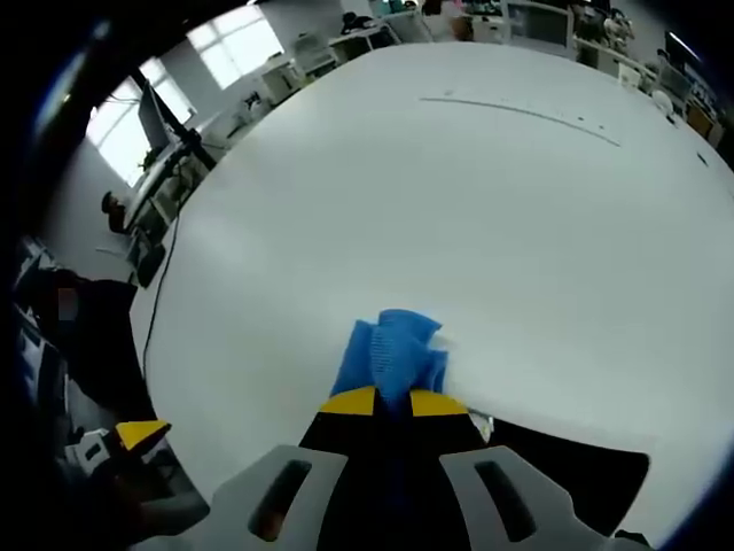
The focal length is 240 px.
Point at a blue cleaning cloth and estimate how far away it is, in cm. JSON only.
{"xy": [388, 355], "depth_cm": 11.0}
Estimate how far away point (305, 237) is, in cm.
21.5
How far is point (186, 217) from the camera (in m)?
0.36
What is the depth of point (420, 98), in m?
0.29
